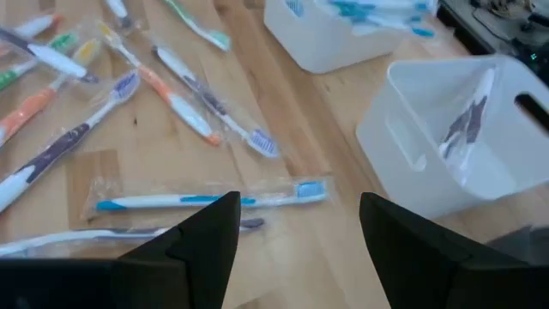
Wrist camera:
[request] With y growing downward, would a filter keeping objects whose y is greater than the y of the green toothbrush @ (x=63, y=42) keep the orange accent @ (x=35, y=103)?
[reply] yes
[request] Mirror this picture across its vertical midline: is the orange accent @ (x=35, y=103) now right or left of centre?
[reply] right
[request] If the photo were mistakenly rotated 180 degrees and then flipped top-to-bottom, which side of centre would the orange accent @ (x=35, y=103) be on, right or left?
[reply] right
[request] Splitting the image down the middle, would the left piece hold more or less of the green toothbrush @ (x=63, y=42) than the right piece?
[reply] more
